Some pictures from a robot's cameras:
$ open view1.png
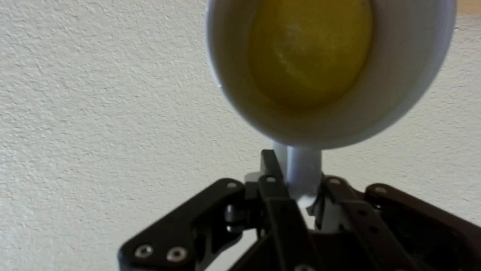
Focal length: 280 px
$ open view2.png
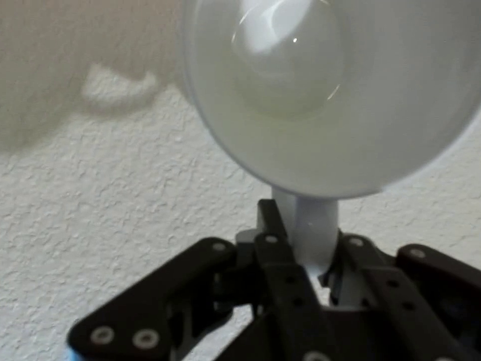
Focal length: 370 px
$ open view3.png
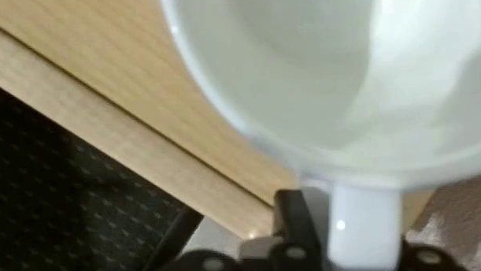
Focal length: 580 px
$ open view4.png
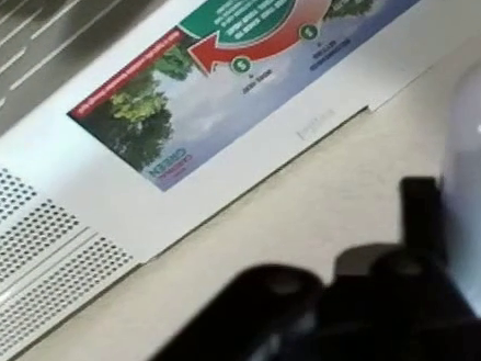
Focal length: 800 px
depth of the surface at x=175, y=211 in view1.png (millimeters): 102
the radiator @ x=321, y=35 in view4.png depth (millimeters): 458
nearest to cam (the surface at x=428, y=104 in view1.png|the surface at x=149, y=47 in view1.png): surface at x=149, y=47 in view1.png
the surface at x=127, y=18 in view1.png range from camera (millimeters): 370
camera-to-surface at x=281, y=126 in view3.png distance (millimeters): 130
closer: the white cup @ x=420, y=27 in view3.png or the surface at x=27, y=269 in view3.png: white cup @ x=420, y=27 in view3.png
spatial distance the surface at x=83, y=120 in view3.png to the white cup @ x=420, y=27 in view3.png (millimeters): 123
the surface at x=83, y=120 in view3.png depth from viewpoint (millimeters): 214
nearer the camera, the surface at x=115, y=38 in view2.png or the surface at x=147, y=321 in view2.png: surface at x=147, y=321 in view2.png
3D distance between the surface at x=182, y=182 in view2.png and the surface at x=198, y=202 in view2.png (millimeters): 19
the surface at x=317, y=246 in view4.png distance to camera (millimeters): 436
